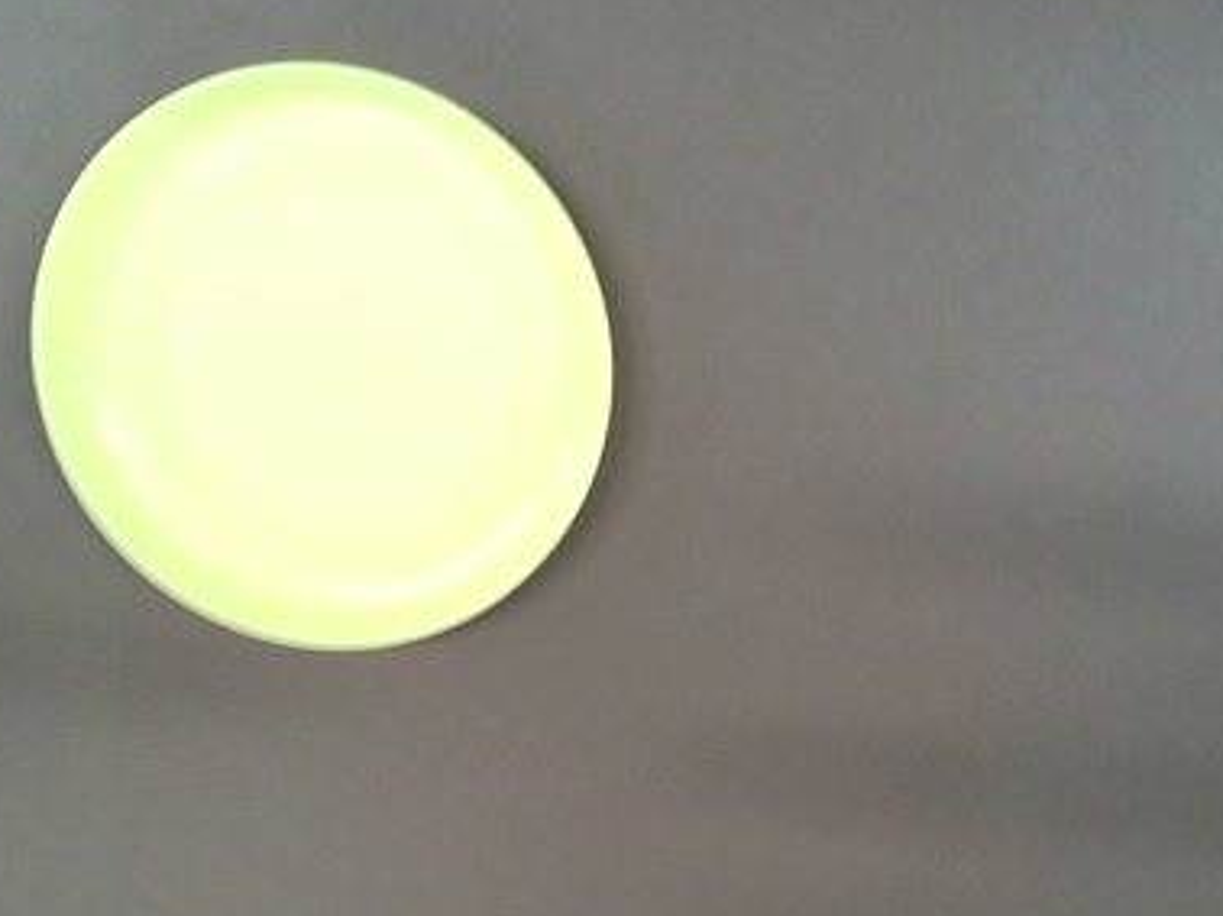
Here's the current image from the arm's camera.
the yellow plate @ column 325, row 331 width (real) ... 18.6 centimeters
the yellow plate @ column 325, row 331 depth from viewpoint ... 41.3 centimeters
